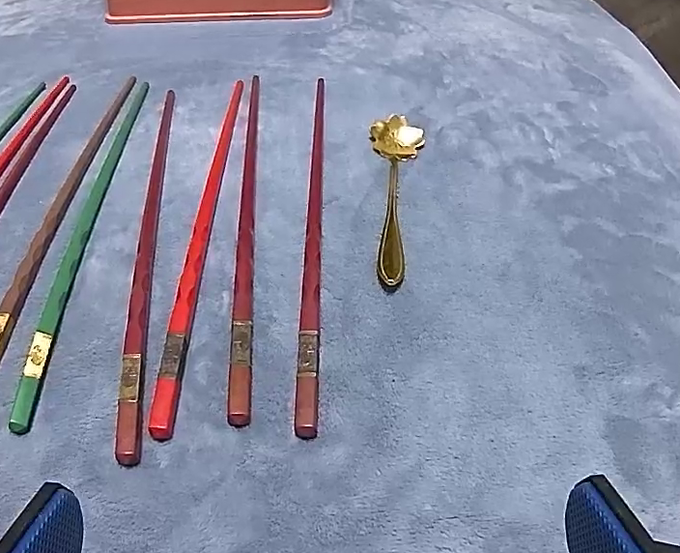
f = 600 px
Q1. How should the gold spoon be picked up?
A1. Grip it gently across the middle of its handle and lift straight up.

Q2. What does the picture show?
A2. Several colored chopsticks and a gold spoon with a flower-shaped bowl lie on a blue-grey fabric surface, with gripper fingers at the bottom edge.

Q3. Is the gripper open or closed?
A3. It's open.

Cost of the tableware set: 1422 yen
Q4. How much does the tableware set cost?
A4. 1422 yen

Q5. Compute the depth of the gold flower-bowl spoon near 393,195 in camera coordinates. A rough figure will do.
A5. The gold flower-bowl spoon near 393,195 sits 0.28 metres from the camera.

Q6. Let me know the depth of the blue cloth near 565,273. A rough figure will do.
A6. The z-distance from the camera to the blue cloth near 565,273 is 0.25 metres.

